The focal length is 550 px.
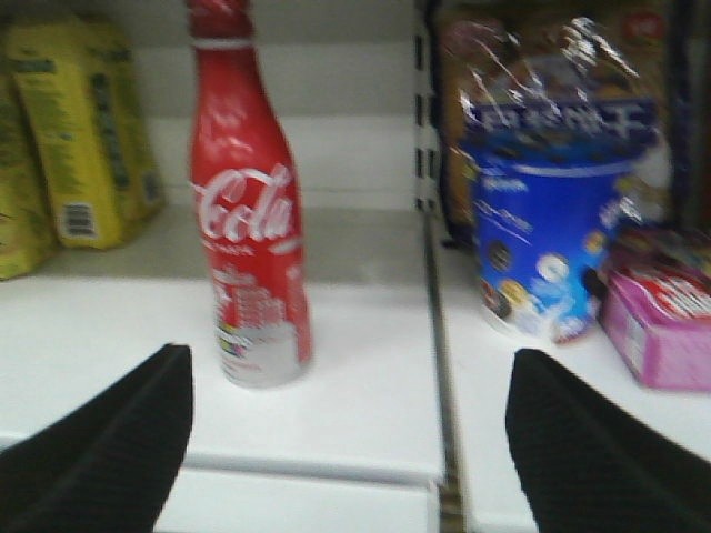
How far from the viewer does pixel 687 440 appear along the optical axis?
0.25 meters

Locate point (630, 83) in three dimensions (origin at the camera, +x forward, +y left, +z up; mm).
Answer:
(404, -199, 123)

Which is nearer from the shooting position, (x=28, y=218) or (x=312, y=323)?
(x=312, y=323)

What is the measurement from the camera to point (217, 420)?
0.886 ft

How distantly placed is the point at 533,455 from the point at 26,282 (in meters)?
0.41

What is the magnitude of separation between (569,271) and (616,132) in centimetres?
16.1

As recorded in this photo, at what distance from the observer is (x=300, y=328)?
29.3 cm

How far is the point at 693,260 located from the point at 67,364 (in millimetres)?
376

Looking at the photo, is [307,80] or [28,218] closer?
[28,218]

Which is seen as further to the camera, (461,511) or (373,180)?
(373,180)

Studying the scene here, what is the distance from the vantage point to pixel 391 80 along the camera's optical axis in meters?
0.50

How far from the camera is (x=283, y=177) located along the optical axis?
26.1 centimetres

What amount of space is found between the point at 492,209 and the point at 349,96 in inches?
10.01

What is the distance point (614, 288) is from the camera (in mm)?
316

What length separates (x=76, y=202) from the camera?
44.4cm

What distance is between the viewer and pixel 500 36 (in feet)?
1.35

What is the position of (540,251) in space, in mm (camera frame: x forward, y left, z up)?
(299, -99, 0)

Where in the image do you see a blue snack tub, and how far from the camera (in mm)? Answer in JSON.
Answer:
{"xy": [544, 245], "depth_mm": 296}
